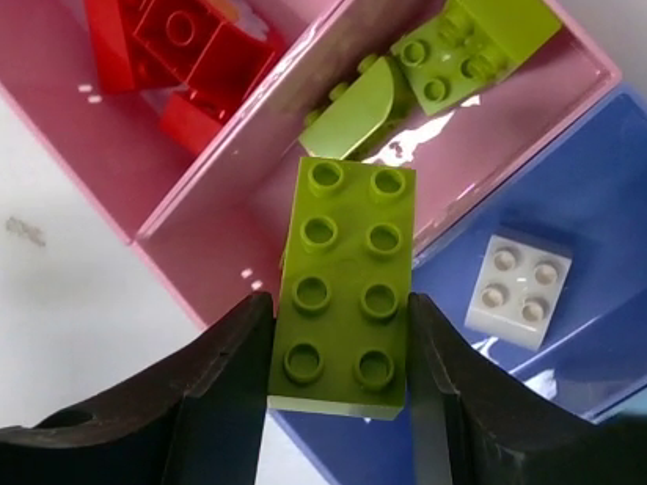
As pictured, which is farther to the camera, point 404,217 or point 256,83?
point 256,83

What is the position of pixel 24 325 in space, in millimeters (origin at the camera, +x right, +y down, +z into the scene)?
(-182, 50, 387)

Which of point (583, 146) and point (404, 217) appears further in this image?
point (583, 146)

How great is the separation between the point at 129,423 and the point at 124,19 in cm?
23.0

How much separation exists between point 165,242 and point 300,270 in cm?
11.6

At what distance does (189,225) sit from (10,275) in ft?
0.588

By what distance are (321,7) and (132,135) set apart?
10.2 centimetres

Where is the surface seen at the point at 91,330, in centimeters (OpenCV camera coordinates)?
(-13.3, 5.1, 36.5)

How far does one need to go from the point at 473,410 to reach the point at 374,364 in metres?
0.062

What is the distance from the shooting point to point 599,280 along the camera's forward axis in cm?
24.2

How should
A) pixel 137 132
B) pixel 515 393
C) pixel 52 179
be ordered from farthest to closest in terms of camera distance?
pixel 52 179
pixel 137 132
pixel 515 393

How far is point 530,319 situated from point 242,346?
0.519 feet

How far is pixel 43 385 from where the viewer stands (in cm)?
39.4

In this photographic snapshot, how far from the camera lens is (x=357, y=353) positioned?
0.140 metres

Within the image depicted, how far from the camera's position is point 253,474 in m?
0.124

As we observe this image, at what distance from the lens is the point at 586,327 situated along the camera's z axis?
0.813 feet

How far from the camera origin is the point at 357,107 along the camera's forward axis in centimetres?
23.0

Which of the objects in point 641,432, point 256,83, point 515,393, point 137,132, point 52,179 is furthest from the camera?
point 52,179

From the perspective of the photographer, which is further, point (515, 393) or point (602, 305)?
point (602, 305)

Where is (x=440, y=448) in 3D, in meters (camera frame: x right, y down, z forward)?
(0.015, 0.026, 0.077)

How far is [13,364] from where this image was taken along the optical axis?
400mm

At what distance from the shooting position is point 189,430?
0.259 feet

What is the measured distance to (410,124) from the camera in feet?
0.842
